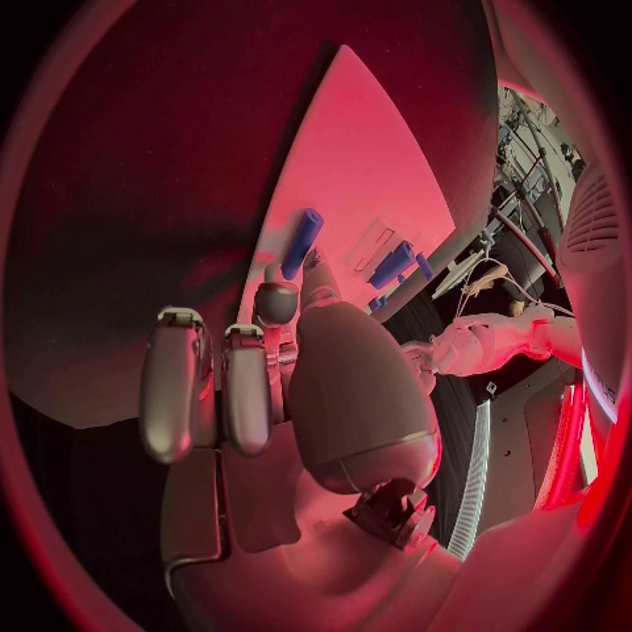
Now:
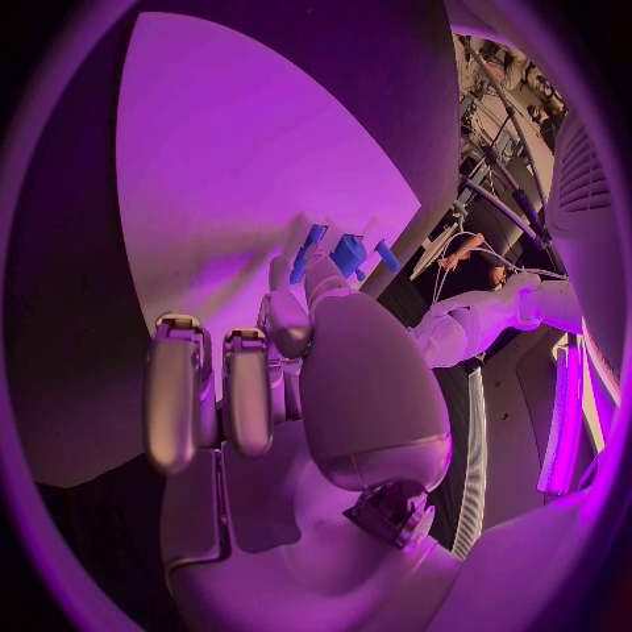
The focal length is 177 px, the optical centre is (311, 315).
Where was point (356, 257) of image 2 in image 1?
[409, 258]
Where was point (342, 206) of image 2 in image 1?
[403, 217]
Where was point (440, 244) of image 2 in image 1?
[465, 268]
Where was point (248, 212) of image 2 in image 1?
[350, 204]
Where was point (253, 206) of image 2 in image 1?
[355, 201]
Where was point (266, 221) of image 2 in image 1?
[357, 215]
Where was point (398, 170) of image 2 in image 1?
[443, 196]
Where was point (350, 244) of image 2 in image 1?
[407, 249]
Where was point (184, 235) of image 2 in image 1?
[310, 205]
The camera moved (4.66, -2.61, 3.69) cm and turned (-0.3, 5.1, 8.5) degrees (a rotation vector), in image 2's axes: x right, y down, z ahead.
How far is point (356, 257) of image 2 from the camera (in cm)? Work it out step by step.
In image 1: (409, 258)
Lens distortion: too large to triangulate
Depth ≈ 15.1 cm
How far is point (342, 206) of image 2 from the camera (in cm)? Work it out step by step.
In image 1: (403, 217)
Lens distortion: too large to triangulate
Depth ≈ 14.7 cm
